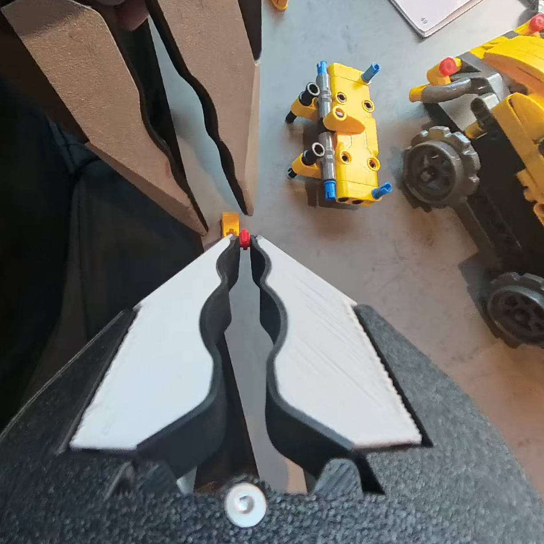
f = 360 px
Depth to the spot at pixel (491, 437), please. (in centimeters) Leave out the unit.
7
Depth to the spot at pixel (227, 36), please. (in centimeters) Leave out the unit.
12
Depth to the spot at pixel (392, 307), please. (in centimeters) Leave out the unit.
19
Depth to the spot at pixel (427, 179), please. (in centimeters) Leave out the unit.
18
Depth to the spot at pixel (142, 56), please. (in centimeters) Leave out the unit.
19
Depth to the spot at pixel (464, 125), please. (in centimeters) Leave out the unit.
21
